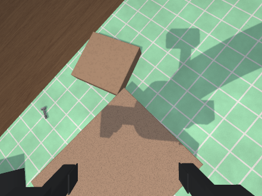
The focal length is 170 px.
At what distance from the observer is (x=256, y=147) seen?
0.810 ft

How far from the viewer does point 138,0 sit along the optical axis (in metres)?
0.33

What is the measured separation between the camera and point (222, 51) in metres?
0.28

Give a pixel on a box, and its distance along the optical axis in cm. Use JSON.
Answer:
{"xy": [122, 156], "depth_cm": 23.0}

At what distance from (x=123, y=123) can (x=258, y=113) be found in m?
0.20

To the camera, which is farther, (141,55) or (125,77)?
(141,55)

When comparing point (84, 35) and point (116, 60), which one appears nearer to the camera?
point (116, 60)

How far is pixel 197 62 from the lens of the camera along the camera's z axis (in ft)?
0.94

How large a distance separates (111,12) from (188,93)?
1119 mm

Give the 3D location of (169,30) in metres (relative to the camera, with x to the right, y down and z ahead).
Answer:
(0.069, -0.123, 0.307)

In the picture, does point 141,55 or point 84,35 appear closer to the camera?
point 141,55

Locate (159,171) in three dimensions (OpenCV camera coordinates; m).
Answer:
(0.035, 0.092, 0.218)

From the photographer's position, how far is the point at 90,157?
0.24 m

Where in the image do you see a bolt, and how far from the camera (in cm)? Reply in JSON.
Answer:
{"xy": [43, 110], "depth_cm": 31.5}

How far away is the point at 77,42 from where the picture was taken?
1.20 metres

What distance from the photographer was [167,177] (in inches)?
8.45

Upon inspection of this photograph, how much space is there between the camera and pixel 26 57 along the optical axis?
1.25 m

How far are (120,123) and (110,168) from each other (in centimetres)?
6.0

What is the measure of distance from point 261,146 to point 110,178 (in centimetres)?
21.5
